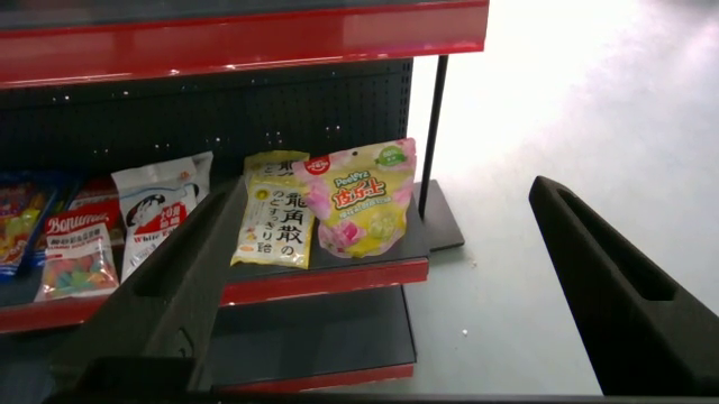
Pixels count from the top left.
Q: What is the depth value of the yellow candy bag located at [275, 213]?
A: It's roughly 0.663 m from the lens.
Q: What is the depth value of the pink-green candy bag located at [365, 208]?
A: It's roughly 0.564 m from the lens.
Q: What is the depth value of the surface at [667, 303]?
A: It's roughly 0.078 m from the lens.
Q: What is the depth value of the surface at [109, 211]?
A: It's roughly 0.649 m from the lens.
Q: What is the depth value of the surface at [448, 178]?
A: It's roughly 1.422 m from the lens.
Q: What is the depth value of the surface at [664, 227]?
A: It's roughly 1.285 m from the lens.
